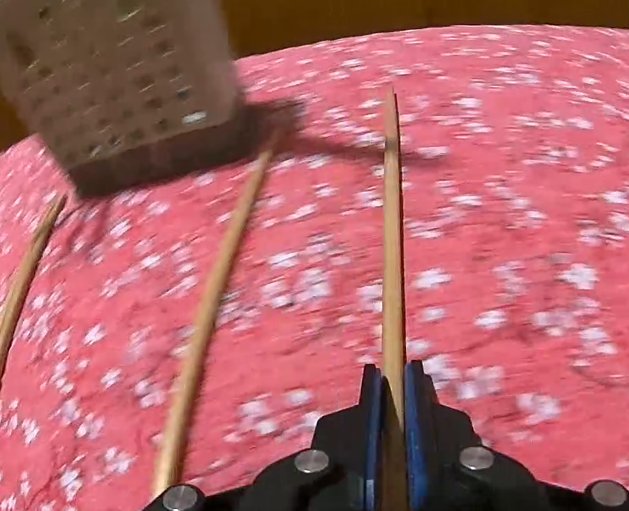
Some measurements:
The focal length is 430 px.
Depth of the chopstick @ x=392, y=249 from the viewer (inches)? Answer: 6in
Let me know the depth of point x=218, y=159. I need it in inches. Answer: 9in
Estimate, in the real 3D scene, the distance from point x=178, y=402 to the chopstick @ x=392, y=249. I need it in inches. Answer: 4in
